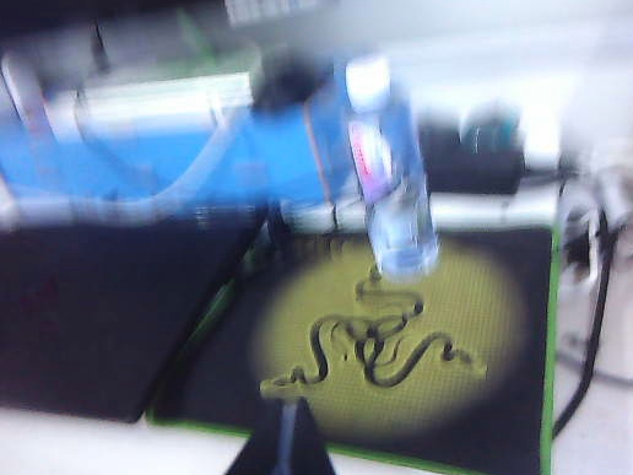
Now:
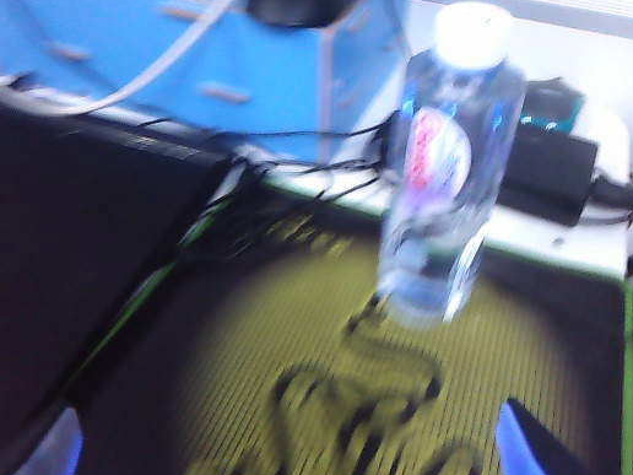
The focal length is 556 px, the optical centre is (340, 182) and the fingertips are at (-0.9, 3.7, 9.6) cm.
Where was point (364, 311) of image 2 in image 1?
[366, 278]
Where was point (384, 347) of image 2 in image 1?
[381, 295]
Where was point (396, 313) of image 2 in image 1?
[389, 275]
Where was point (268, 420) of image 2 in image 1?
[308, 349]
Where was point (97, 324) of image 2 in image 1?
[188, 321]
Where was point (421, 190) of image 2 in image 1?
[369, 180]
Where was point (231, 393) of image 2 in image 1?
[283, 340]
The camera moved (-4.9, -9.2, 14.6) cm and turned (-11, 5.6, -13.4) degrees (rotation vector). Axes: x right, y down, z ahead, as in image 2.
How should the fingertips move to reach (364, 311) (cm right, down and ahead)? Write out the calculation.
Same point in image 1: (366, 278)
Lens distortion: small
Corrected for the turn = (366, 278) rotated by (11, -5.6, 13.4) degrees = (302, 168)
Disparity in y = 168 - 311 = -143 px
Pixels from centre = 168 - 182 = -14 px
Depth = (focal length * move down - pixels from centre * move ahead) / disparity = (556 * (-9.2) - (-14) * 14.6) / (-143) = (-5115.2 - (-204.4)) / (-143) = -4910.8 / (-143) = 34.3 cm
Right of the camera = (x - centre x) * depth / focal length = (364 - 340) * 34.3 / 556 = 1.5 cm
Down from the camera = (y - centre y) * depth / focal length = (311 - 182) * 34.3 / 556 = 8.0 cm
From the fingertips = (right, down, depth) - fingertips = (1.5, 8.0, 34.3) - (-0.9, 3.7, 9.6) = (2.4, 4.3, 24.7) cm
Is that point where the fingertips would close? no
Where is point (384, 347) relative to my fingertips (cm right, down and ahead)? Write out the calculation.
Same point in image 1: (381, 295)
Lens distortion: small
Corrected for the turn = (381, 295) rotated by (11, -5.6, 13.4) degrees = (312, 188)
Disparity in y = 188 - 347 = -159 px
Pixels from centre = 188 - 182 = 6 px
Depth = (focal length * move down - pixels from centre * move ahead) / disparity = (556 * (-9.2) - 6 * 14.6) / (-159) = (-5115.2 - 87.6) / (-159) = -5202.8 / (-159) = 32.7 cm
Right of the camera = (x - centre x) * depth / focal length = (384 - 340) * 32.7 / 556 = 2.6 cm
Down from the camera = (y - centre y) * depth / focal length = (347 - 182) * 32.7 / 556 = 9.7 cm
From the fingertips = (right, down, depth) - fingertips = (2.6, 9.7, 32.7) - (-0.9, 3.7, 9.6) = (3.5, 6.0, 23.1) cm
Is that point where the fingertips would close? no
